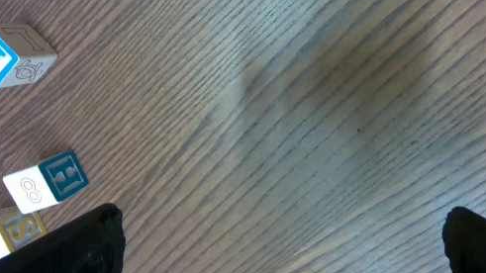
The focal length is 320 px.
### To get my fingers lined up with the blue-faced cube at pixel x=15, y=54, which way and how far do I move sideways?
A) 177 millimeters right
B) 177 millimeters left
B)

### To get my fingers lined up with the wooden cube at pixel x=11, y=228, which way and how far do I move sideways?
A) 212 millimeters left
B) 212 millimeters right
A)

### How far does the arm still need to advance before the fingertips are even with the wooden cube at pixel x=11, y=228?
A) 106 millimeters
B) 58 millimeters
A)

### Given the gripper's current pointing direction, how far ahead of the fingertips is the blue-faced cube at pixel x=15, y=54?
A) 125 millimeters
B) 214 millimeters
A)

